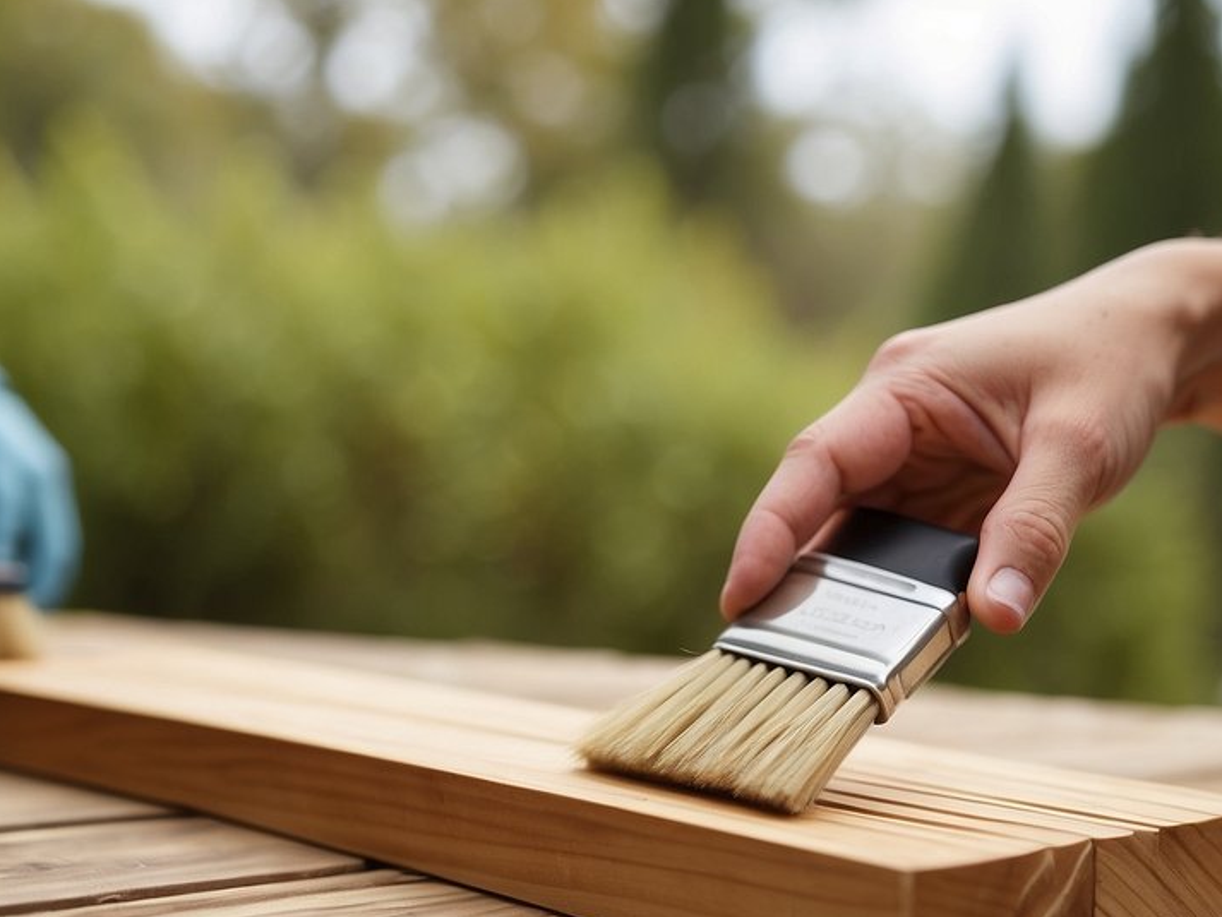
> The paintbrush @ <802, 667> closer than 100 cm to the lens?
A. Yes
B. No
A
> Need depth of point <59, 749> from the camera.
A. 77.2 cm
B. 37.6 cm
A
> Quick check: how far is the paintbrush @ <802, 667> from the wooden plank @ <593, 832>?
A. 4.3 cm
B. 2.7 cm
C. 6.9 cm
D. 1.7 cm
C
> Give me the depth of the wooden plank @ <593, 832>.
A. 61.4 cm
B. 39.7 cm
C. 25.7 cm
A
> Find the distance between point <686, 905> and point <720, 909>. Use cm.
1.0 cm
> Roughly how far is point <59, 749> from point <1078, 897> in the actual scene?
A. 7.6 cm
B. 33.1 cm
C. 15.9 cm
D. 3.7 cm
B
> I want to know how far point <686, 905> is from the camera.
A. 35.6 cm
B. 59.6 cm
C. 166.7 cm
D. 99.7 cm
B
